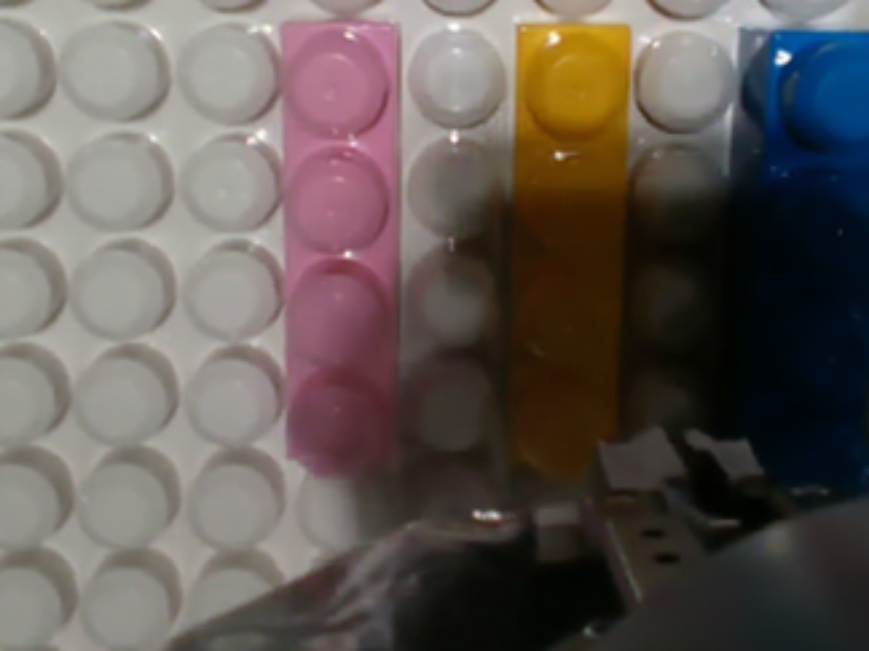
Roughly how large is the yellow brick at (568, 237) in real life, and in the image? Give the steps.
Actual span: about 12.7 cm
Endpoints: (560, 478), (575, 28)
Span in the image = sqrt((575 - 560)^2 + (478 - 28)^2) = 450 px
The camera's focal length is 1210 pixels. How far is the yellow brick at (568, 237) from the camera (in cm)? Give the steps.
Depth = focal length * actual span / span in the image = 1210 * 12.7 / 450 = 34.1 cm
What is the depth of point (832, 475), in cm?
32.1
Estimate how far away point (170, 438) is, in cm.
36.6
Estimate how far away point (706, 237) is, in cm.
34.7
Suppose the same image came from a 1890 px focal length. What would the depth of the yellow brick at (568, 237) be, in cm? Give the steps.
Depth = focal length * actual span / span in the image = 1890 * 12.7 / 450 = 53.3 cm
